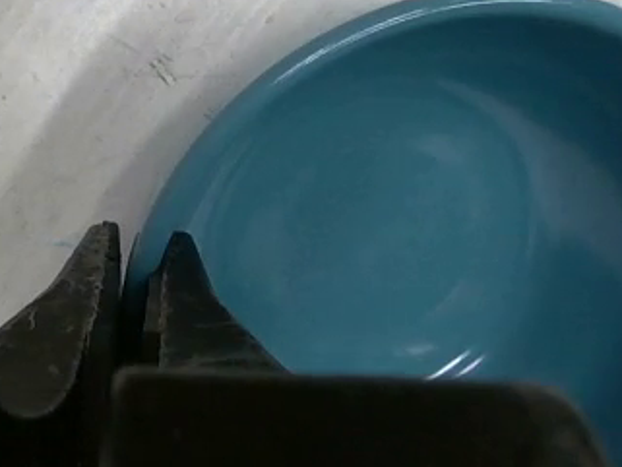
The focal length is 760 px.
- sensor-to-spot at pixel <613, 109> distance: 153 mm
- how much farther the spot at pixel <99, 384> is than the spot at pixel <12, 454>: 43 mm
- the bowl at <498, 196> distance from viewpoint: 174 mm
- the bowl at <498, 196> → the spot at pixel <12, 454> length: 142 mm
